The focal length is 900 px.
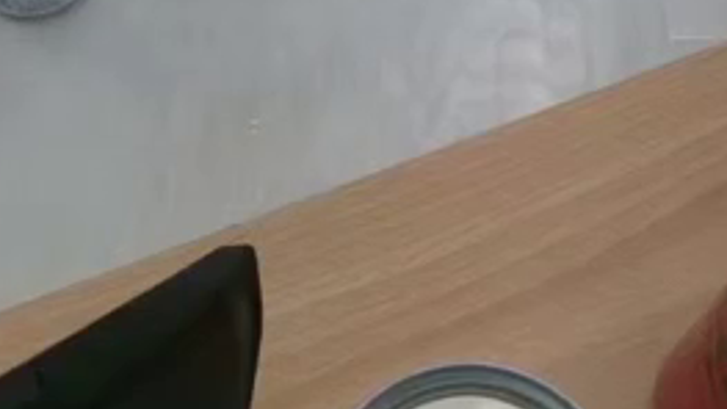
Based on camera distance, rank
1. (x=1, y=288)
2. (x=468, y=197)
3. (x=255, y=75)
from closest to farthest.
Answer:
(x=468, y=197) < (x=1, y=288) < (x=255, y=75)

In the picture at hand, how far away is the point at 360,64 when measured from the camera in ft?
1.306

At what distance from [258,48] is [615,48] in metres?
0.159

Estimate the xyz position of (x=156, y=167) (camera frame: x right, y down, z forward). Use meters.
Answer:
(-0.085, -0.016, 0.381)

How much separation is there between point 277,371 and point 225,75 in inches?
6.24

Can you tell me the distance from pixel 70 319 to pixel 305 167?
11.5cm

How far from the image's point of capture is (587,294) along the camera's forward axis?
0.957 feet

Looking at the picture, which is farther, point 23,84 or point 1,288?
point 23,84

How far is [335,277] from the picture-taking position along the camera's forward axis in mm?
301

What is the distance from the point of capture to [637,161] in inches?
12.27

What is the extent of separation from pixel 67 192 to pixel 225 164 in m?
0.064

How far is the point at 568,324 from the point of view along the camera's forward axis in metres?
0.288

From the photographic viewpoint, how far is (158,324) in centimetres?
8.4

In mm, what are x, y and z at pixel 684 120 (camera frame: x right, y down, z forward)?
(116, -30, 317)

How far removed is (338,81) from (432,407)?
25.7 centimetres

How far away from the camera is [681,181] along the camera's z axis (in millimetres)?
307

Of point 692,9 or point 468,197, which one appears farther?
point 692,9

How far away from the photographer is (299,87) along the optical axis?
0.395 metres

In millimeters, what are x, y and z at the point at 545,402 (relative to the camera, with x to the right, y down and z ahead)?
(31, 33, 152)

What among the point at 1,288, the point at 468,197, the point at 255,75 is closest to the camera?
the point at 468,197

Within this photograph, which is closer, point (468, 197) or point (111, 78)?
point (468, 197)

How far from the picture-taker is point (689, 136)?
1.030ft

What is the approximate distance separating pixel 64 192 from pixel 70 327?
0.307 feet
